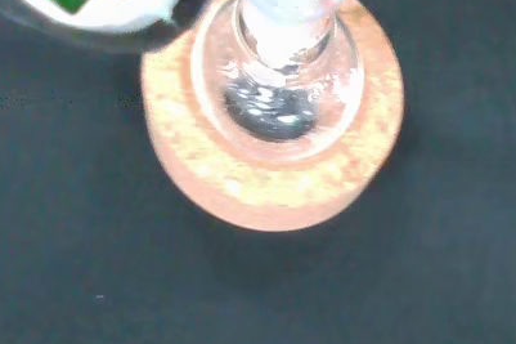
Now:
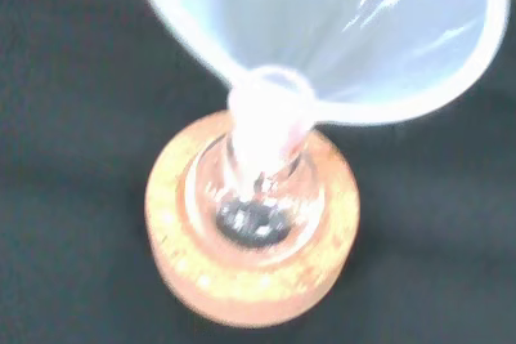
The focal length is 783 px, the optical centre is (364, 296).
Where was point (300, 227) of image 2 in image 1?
[337, 110]
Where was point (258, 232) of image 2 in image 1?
[286, 121]
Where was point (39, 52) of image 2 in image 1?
out of view
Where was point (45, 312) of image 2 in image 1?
[25, 210]
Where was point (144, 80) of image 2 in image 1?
out of view
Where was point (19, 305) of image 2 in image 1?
out of view
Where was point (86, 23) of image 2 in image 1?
out of view
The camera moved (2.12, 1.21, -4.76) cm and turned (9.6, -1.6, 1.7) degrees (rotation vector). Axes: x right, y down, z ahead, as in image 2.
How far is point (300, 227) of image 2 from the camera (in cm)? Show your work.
Same point in image 1: (337, 110)
Lens distortion: small
Without the rotation = (337, 110) rotated by (-9.6, 1.6, -1.7) degrees = (356, 245)
Parallax in x = 356 - 300 = 56 px
Pixels from centre = 356 - 364 = -8 px
Depth = (focal length * move right - pixels from centre * move ahead) / parallax = (783 * 2.12 - (-8) * (-4.76)) / 56 = (1659.96 - 38.08) / 56 = 1621.88 / 56 = 29.0 cm
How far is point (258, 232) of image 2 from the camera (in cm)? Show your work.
Same point in image 1: (286, 121)
Lens distortion: small
Without the rotation = (286, 121) rotated by (-9.6, 1.6, -1.7) degrees = (306, 257)
Parallax in x = 306 - 258 = 48 px
Pixels from centre = 306 - 364 = -58 px
Depth = (focal length * move right - pixels from centre * move ahead) / parallax = (783 * 2.12 - (-58) * (-4.76)) / 48 = (1659.96 - 276.08) / 48 = 1383.88 / 48 = 28.8 cm
